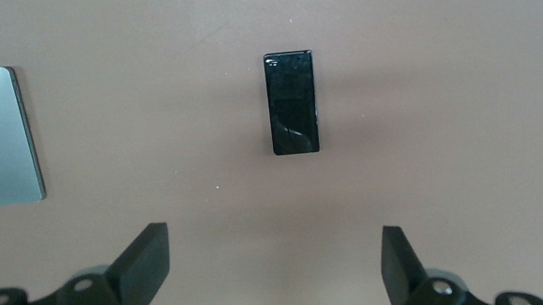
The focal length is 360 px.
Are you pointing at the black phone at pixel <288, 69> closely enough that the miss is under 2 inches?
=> no
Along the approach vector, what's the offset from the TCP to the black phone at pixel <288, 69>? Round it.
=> The black phone at pixel <288, 69>: 15 inches.
